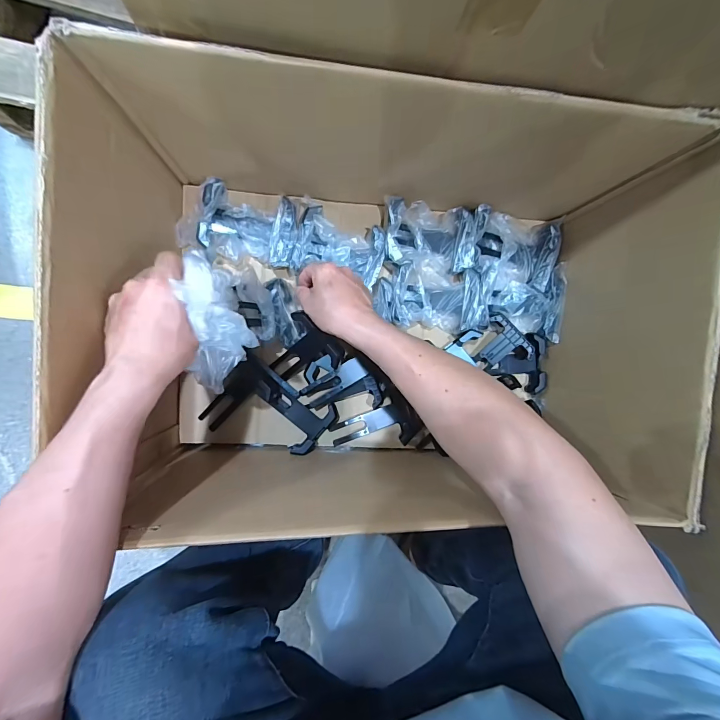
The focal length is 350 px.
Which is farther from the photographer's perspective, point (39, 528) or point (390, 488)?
point (390, 488)

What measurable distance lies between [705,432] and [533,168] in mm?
330

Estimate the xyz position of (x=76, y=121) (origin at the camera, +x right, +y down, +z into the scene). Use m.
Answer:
(-0.226, -0.189, 0.292)

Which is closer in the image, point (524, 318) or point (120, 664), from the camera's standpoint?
point (120, 664)

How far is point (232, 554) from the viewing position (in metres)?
0.37

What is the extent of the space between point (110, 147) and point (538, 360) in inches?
23.21

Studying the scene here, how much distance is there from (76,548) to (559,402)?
584mm

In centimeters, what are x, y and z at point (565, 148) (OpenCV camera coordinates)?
(21.3, -21.8, 38.1)

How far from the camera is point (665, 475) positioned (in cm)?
35.4

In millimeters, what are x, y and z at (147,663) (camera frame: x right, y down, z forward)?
(-142, 203, 226)

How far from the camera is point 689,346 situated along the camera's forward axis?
0.35 meters

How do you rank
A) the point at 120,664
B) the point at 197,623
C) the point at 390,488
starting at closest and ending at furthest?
1. the point at 120,664
2. the point at 197,623
3. the point at 390,488

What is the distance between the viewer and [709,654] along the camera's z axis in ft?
0.59

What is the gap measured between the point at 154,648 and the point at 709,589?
0.56 metres

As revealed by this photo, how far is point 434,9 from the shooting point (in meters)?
0.26

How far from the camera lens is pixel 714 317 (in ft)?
1.07

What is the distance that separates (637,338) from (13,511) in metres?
0.59

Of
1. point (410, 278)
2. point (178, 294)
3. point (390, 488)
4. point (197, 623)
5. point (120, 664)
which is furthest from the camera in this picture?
point (410, 278)

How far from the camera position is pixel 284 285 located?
51.0cm

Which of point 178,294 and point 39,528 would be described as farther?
point 178,294

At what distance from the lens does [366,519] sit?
12.42 inches

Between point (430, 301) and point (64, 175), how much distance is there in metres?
0.42

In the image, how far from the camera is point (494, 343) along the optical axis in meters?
0.54
